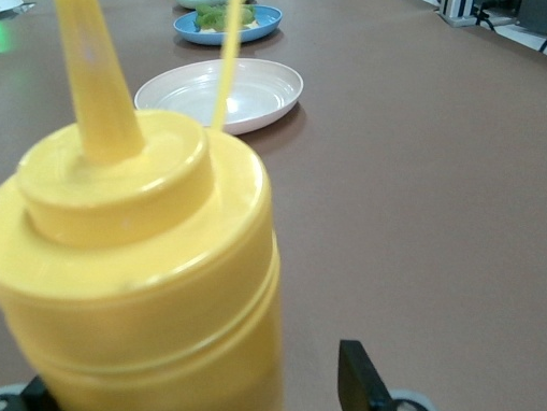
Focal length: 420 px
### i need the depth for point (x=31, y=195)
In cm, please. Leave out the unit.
7.5

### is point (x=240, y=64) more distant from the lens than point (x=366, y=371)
yep

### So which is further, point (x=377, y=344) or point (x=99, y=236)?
point (x=377, y=344)

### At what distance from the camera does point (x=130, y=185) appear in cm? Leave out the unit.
7.5

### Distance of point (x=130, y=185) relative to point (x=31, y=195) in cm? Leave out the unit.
1.9

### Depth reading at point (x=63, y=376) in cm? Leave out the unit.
8.7

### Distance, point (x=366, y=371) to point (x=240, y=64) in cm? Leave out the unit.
50.2

